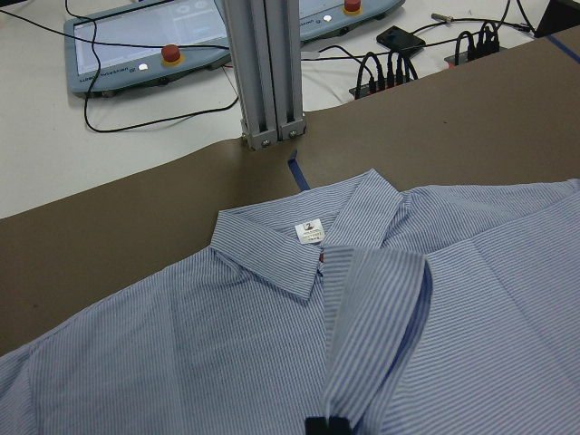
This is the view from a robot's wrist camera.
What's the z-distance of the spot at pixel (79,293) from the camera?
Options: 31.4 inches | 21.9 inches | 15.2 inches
15.2 inches
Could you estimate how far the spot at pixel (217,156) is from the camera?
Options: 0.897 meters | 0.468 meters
0.468 meters
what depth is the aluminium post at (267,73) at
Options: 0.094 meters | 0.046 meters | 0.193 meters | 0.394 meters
0.394 meters
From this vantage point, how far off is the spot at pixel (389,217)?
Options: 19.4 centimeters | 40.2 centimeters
40.2 centimeters
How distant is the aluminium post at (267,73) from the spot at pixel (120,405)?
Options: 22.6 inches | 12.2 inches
12.2 inches
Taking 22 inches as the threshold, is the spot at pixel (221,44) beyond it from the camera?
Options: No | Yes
Yes
